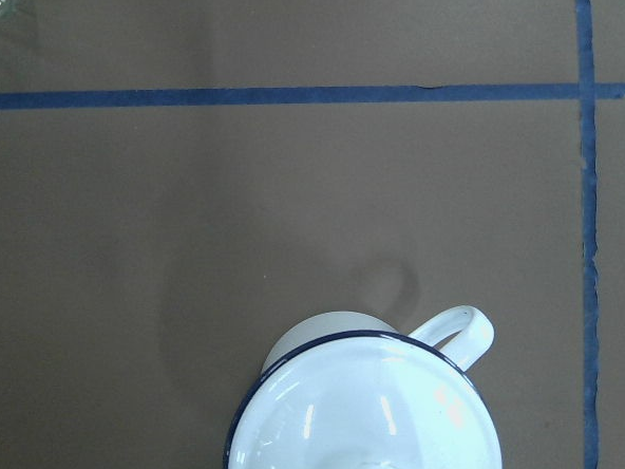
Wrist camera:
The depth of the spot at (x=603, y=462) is 30 cm.
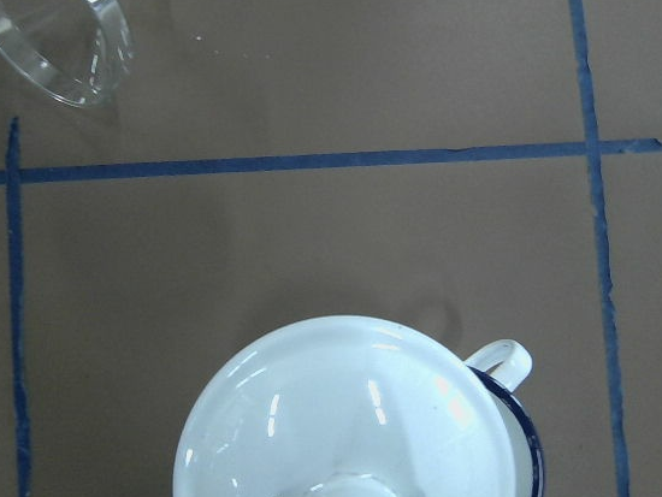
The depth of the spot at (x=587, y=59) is 40 cm.
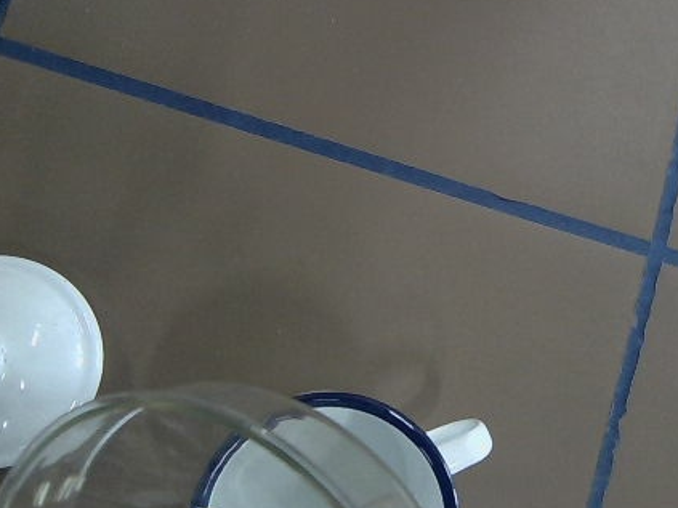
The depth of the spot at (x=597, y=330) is 42 cm.
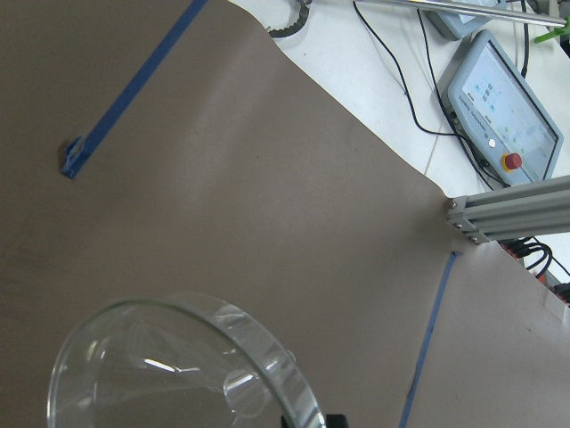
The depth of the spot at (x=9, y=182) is 28 cm.
